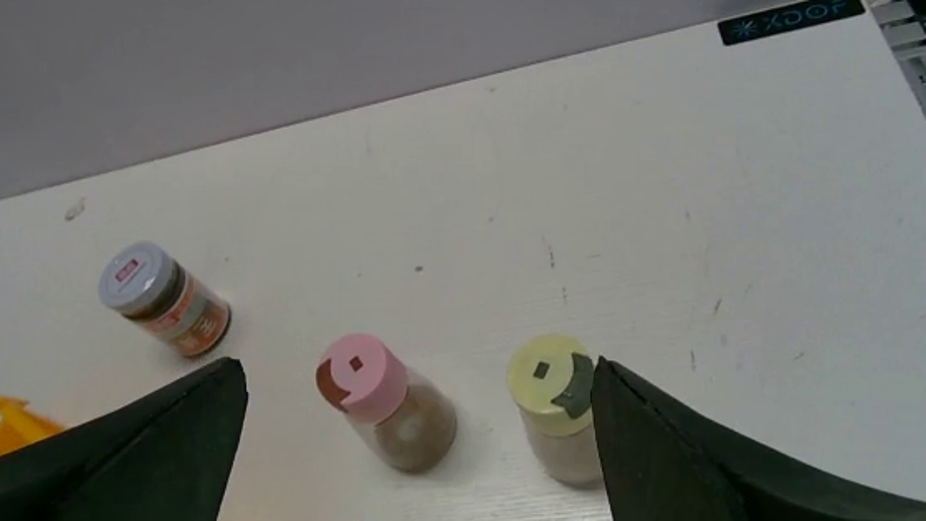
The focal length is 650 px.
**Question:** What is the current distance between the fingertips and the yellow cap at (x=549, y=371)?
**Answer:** approx 20.4 cm

